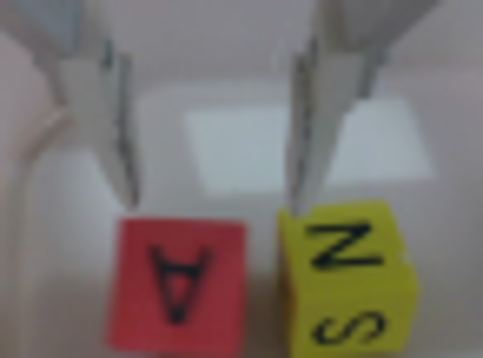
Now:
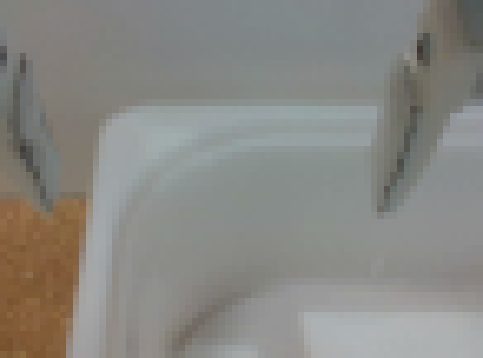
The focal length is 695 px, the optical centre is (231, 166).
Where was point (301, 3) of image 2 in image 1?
out of view
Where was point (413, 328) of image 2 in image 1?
hidden
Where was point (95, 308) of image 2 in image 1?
out of view
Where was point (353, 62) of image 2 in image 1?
out of view
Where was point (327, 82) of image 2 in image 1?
out of view
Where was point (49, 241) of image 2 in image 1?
out of view
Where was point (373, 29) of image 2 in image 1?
out of view
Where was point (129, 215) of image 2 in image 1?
out of view
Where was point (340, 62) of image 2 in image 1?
out of view
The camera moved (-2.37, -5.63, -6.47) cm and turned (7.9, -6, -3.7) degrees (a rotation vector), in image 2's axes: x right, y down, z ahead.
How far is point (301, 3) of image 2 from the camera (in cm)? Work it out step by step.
Match in image 1: out of view, so can't triangulate
Depth by eye ≈ 38.3 cm
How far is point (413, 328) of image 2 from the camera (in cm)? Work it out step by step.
Match in image 1: hidden, so can't triangulate
Depth by eye ≈ 35.2 cm
